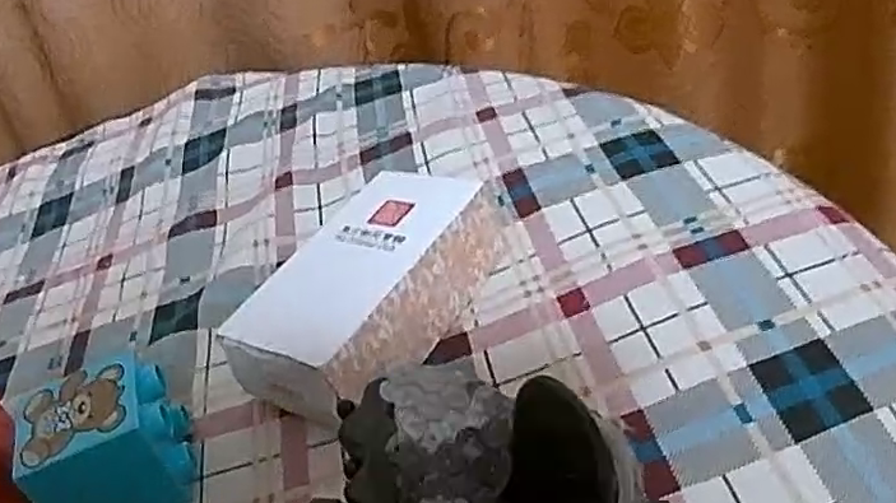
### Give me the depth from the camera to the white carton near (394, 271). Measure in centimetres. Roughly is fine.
Looks like 20 centimetres.

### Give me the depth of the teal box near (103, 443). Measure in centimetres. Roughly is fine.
Looks like 17 centimetres.

